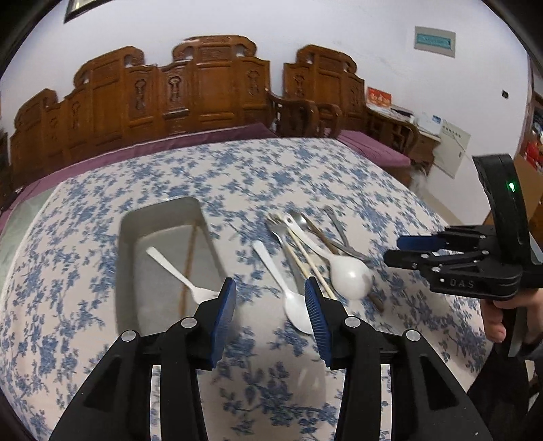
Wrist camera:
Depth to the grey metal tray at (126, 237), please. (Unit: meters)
0.247 meters
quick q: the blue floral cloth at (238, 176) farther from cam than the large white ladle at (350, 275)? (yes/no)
Yes
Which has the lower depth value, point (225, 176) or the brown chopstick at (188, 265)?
The brown chopstick at (188, 265)
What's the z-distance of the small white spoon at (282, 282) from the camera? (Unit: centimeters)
25.6 centimeters
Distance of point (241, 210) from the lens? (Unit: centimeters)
35.9 centimeters
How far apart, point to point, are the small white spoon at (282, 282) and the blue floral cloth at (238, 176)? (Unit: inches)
11.1 inches
